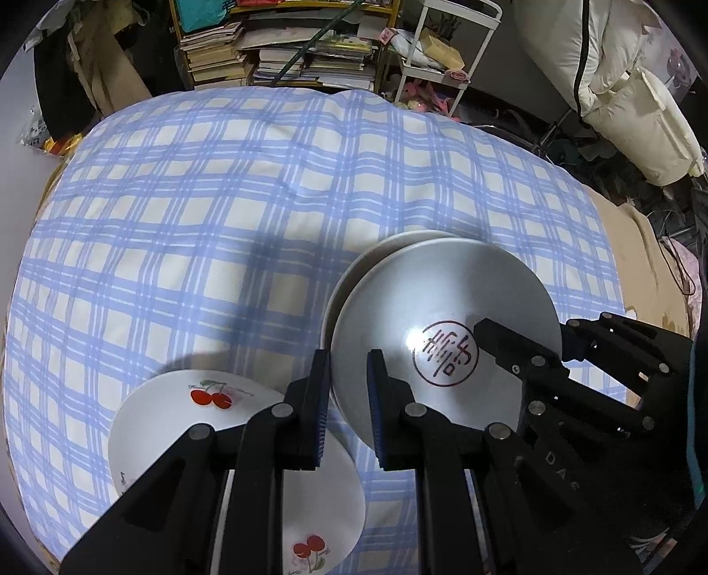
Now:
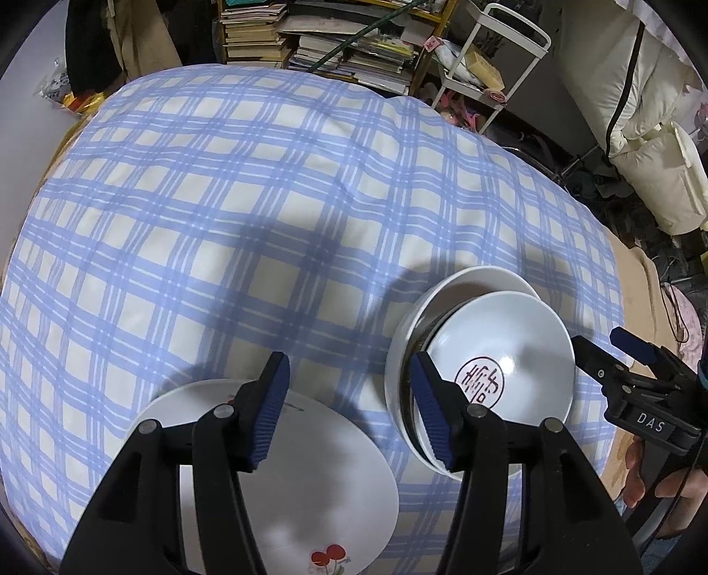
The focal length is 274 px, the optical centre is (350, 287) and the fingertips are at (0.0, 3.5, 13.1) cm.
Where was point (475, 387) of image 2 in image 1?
[441, 356]
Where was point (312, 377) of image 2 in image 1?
[268, 366]
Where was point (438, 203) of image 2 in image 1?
[382, 184]
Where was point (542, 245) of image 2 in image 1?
[509, 210]
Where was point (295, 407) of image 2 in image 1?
[247, 393]
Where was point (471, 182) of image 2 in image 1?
[421, 159]
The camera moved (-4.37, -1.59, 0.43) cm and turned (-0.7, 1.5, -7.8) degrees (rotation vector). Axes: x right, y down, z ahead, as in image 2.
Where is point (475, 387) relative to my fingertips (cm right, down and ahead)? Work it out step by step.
Match in image 1: (441, 356)
Lens distortion: too large to triangulate
Estimated depth ≈ 16.6 cm
Right of the camera ≈ 8.7 cm
Down from the camera ≈ 6.9 cm
Offset = (right, down, depth) - fingertips = (8.7, 6.9, 16.6) - (0.0, 3.5, 13.1) = (8.7, 3.4, 3.5) cm
Would the fingertips close on that exact spot? no
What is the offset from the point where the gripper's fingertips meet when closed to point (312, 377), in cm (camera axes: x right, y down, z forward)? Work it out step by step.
Match in image 1: (268, 366)
Lens distortion: too large to triangulate
Estimated depth ≈ 17.5 cm
Right of the camera ≈ -2.6 cm
Down from the camera ≈ 6.0 cm
Offset = (right, down, depth) - fingertips = (-2.6, 6.0, 17.5) - (0.0, 3.5, 13.1) = (-2.6, 2.5, 4.4) cm
Would the fingertips close on that exact spot? no
